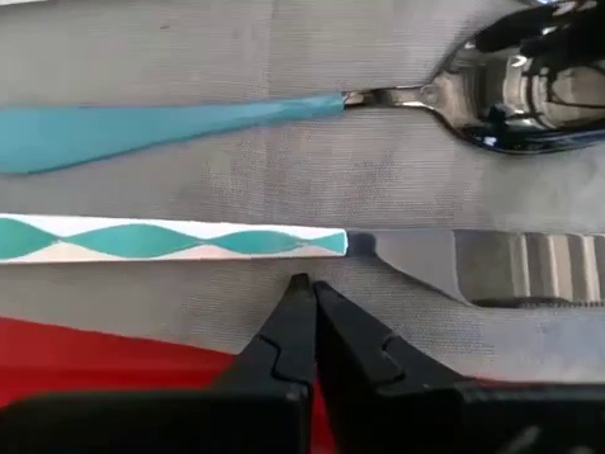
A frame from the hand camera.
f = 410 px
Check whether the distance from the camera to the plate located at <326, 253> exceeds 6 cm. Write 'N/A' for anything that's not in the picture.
N/A
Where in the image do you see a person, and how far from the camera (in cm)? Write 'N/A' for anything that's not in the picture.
N/A
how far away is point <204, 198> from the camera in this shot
I'd say 12.0 cm.
